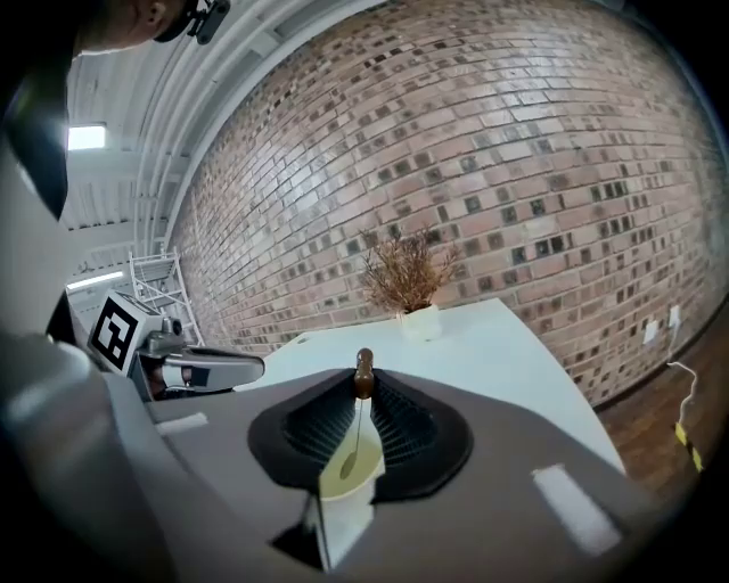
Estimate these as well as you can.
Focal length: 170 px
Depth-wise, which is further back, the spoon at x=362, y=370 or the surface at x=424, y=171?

surface at x=424, y=171

